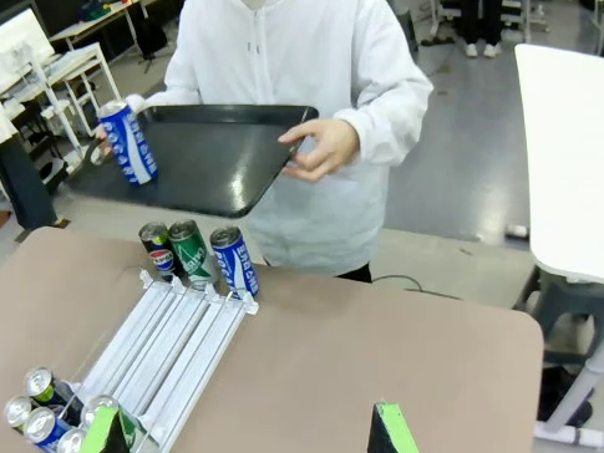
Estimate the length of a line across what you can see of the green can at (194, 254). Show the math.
True size ≈ 12.1 cm
Endpoints: (178, 221), (208, 283)
Size in the image = √((208 - 178)² + (283 - 221)²) = 69 px
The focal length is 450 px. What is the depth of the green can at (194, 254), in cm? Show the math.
Depth = focal length · true size / size in the image = 450 · 12.1 / 69 = 78.9 cm
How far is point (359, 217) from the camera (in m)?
0.882
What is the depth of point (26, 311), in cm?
90.3
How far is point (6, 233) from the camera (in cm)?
283.9
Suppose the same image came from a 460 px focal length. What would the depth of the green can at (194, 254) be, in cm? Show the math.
Depth = focal length · true size / size in the image = 460 · 12.1 / 69 = 80.7 cm
